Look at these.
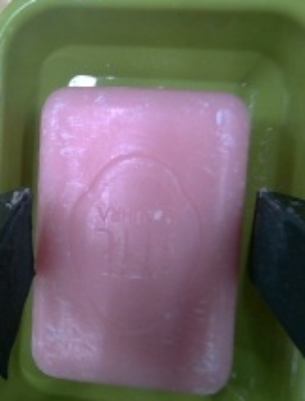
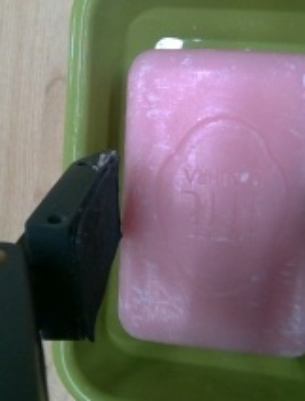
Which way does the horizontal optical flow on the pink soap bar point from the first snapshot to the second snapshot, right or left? right
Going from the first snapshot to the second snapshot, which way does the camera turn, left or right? left
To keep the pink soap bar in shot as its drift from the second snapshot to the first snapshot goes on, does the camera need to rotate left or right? left
